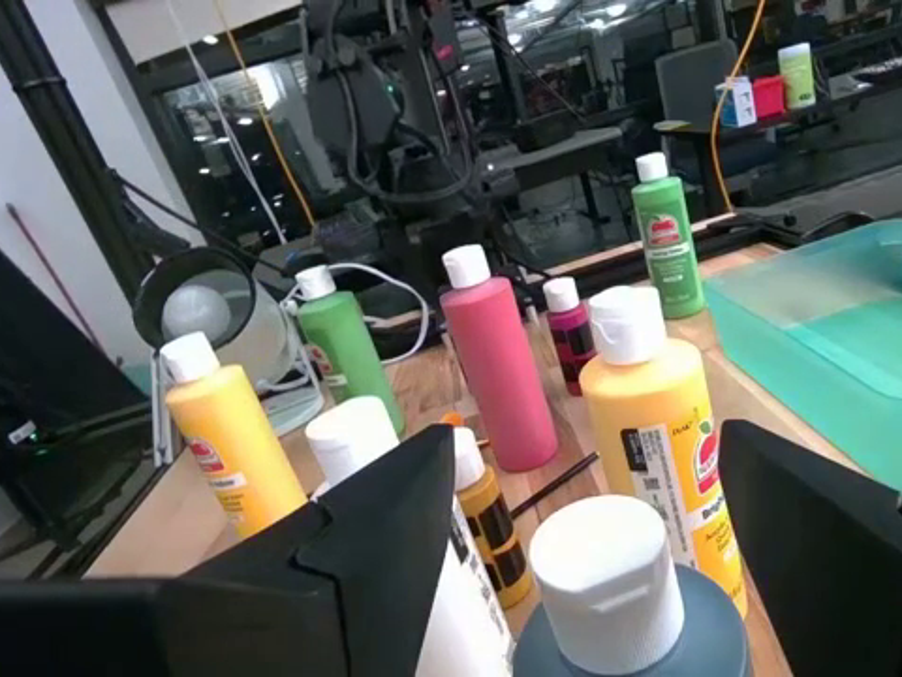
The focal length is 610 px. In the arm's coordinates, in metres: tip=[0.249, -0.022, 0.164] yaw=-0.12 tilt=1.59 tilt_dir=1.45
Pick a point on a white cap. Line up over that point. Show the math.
White cap: pixel (600, 561)
Going straight down, the gripper lands at: (642, 586)
Gap right in the picture ≈ -0.007 m
Gap up in the picture ≈ 0.006 m
Picture right, in the arm's axes = (cos(yaw), sin(yaw)) = (cos(-0.12), sin(-0.12)) = (0.993, -0.120)
Picture up, in the arm's axes = (-sin(yaw), cos(yaw)) = (0.120, 0.993)
Move = gap right × picture right + gap up × picture up = -0.007 × (0.993, -0.120) + 0.006 × (0.120, 0.993) = (-0.006, 0.007) m
New position = tip + move = (0.249, -0.022) + (-0.006, 0.007) = (0.243, -0.015) m
Distance to move = √((-0.006)² + 0.007²) = 0.009 m
Lined up already (within 0.02 m)? 0.009 < 0.02, so yes
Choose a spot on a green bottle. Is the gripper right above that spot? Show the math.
Green bottle: pixel (342, 348)
Going straight down, the gripper lands at: (642, 586)
Gap right in the picture ≈ -0.207 m
Gap up in the picture ≈ 0.378 m
Picture right, in the arm's axes = (cos(yaw), sin(yaw)) = (cos(-0.12), sin(-0.12)) = (0.993, -0.120)
Picture up, in the arm's axes = (-sin(yaw), cos(yaw)) = (0.120, 0.993)
Move = gap right × picture right + gap up × picture up = -0.207 × (0.993, -0.120) + 0.378 × (0.120, 0.993) = (-0.160, 0.400) m
New position = tip + move = (0.249, -0.022) + (-0.160, 0.400) = (0.089, 0.378) m
Distance to move = √((-0.160)² + 0.400²) = 0.431 m
Lined up (within 0.02 m)? 0.431 ≥ 0.02, so no
